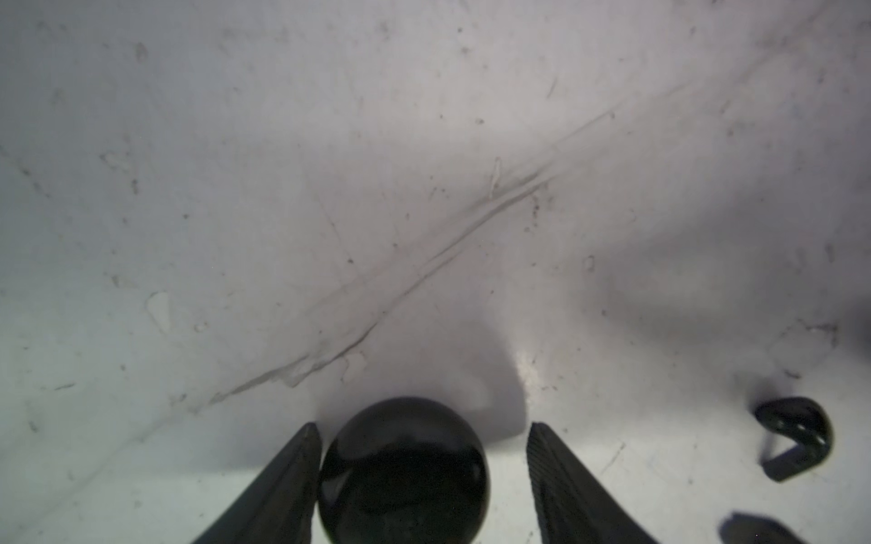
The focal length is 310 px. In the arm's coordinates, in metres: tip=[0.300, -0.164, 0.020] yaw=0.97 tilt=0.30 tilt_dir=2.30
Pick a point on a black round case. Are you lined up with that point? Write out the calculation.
Black round case: at (403, 470)
Spot straight below the gripper: (428, 441)
Error right in the image ≈ -0.008 m
Error up in the image ≈ 0.003 m
Image right, in the arm's axes = (cos(yaw), sin(yaw)) = (cos(0.97), sin(0.97)) = (0.565, 0.825)
Image up, in the arm's axes = (-sin(yaw), cos(yaw)) = (-0.825, 0.565)
Move = error right × image right + error up × image up = -0.008 × (0.565, 0.825) + 0.003 × (-0.825, 0.565) = (-0.007, -0.005) m
Goal = tip + move = (0.300, -0.164) + (-0.007, -0.005) = (0.293, -0.169) m
Length of the move = √((-0.007)² + (-0.005)²) = 0.009 m
Lined up (within 0.02 m)? 0.009 < 0.02, so yes
